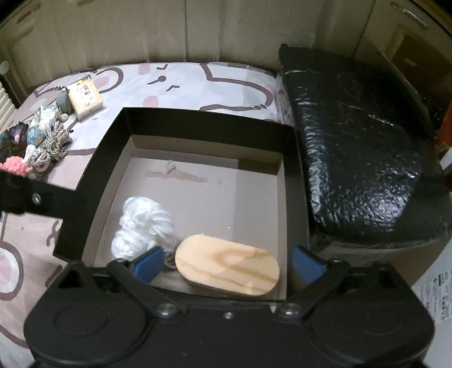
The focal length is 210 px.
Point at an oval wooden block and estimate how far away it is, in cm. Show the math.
Location: (227, 265)
Opposite edges: (221, 289), (233, 241)
Size in the image = √((233 − 221)² + (289 − 241)²) = 49 px
True size ≈ 4.3 cm
Distance from the camera = focal length × true size ÷ size in the image = 210 × 4.3 ÷ 49 = 18.4 cm
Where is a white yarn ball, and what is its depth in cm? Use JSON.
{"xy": [144, 224], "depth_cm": 15.6}
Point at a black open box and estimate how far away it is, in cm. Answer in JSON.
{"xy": [93, 175], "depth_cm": 17.3}
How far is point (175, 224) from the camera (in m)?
0.215
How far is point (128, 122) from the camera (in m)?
0.216
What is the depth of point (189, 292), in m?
0.181
